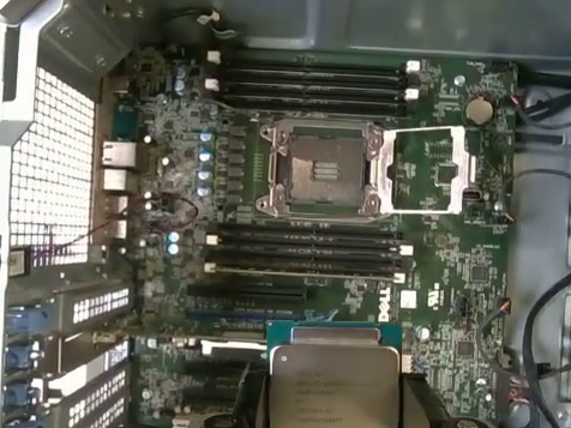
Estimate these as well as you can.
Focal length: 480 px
The green motherboard at <454, 264> sits 14.1 inches from the camera.
From the lens, the spot at <144, 410> is about 14.2 inches away.
Measured from the camera, the spot at <323, 378> is 6.1 inches away.
The photo places the spot at <347, 86> at a depth of 14.4 inches.
Looking at the spot at <205, 84> and the spot at <42, 68>, the camera sits closer to the spot at <42, 68>.
Along the camera's viewing axis, the spot at <78, 219> is 12.4 inches out.
The camera sees the spot at <494, 233> at a depth of 14.2 inches.
The actual distance between the spot at <144, 410> and the green motherboard at <454, 264> is close to 10.4 inches.
